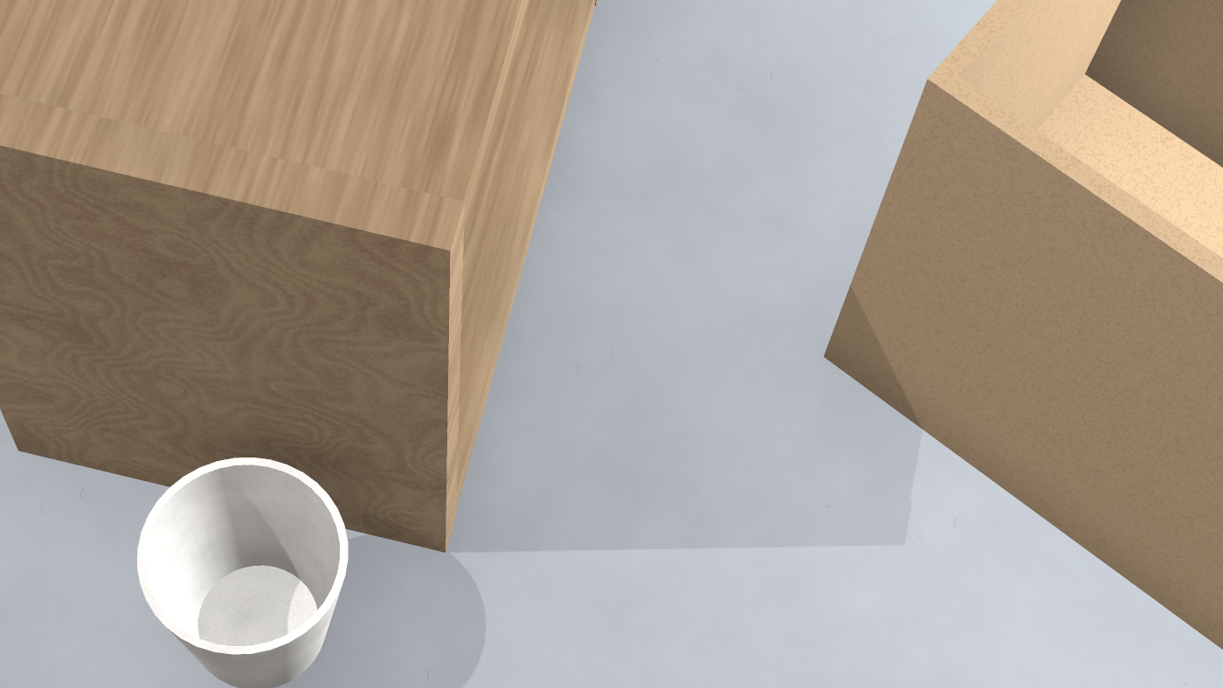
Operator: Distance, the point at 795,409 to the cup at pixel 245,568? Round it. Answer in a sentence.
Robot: Between the point at 795,409 and the cup at pixel 245,568, the distance is 24 cm.
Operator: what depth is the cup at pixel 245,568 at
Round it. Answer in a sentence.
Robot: The estimated depth of the cup at pixel 245,568 from the camera is 88 cm.
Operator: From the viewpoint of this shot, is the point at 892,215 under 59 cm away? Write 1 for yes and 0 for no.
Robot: 0
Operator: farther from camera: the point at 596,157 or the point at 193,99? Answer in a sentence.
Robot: Between the point at 596,157 and the point at 193,99, the greater distance from the camera belongs to the point at 596,157.
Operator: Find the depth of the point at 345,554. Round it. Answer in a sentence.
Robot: Relative to the camera, the point at 345,554 sits at a depth of 80 cm.
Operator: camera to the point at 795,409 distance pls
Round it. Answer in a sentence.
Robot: The range from the camera to the point at 795,409 is 93 cm.
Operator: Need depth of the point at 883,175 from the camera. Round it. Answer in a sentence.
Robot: In camera coordinates, the point at 883,175 has a depth of 98 cm.
